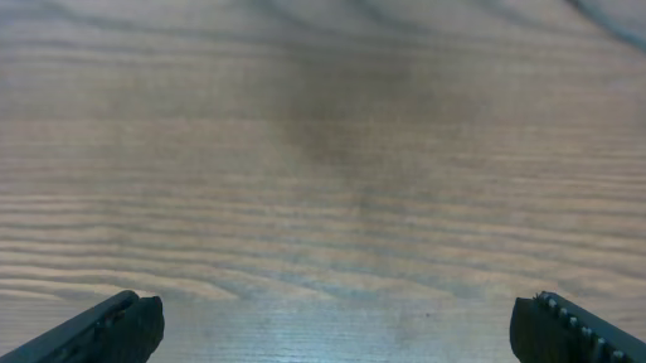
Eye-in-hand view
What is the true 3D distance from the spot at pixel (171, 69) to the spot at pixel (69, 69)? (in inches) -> approx 3.6 in
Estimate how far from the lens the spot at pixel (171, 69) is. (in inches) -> Roughly 13.9 in.
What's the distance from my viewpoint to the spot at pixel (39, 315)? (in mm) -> I'd estimate 322 mm.
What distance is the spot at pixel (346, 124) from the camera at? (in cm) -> I'd say 33.6 cm.
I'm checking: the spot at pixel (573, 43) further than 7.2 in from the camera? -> Yes.
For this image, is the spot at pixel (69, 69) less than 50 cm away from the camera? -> Yes.
